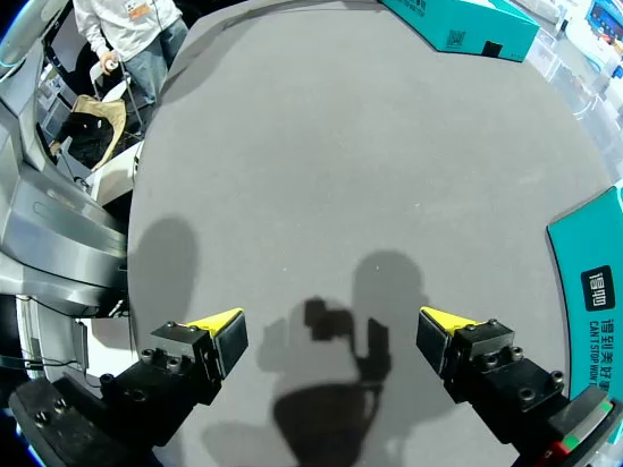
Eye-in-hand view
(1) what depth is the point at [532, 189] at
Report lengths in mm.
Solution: 236 millimeters
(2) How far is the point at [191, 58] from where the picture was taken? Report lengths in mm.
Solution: 448 millimeters
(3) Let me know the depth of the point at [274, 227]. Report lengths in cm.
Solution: 27.5 centimeters
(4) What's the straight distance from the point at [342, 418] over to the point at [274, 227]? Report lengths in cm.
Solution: 23.2 centimeters
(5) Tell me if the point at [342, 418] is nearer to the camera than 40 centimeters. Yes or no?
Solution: Yes
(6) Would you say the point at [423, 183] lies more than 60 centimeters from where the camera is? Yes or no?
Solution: No
